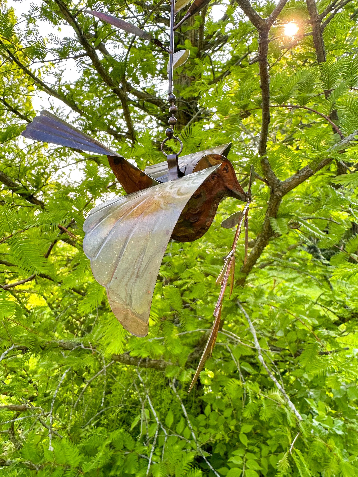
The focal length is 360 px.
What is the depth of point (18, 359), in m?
1.285
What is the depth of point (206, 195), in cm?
60.9
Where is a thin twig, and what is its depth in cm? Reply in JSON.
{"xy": [265, 365], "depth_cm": 101.0}
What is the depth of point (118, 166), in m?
0.612
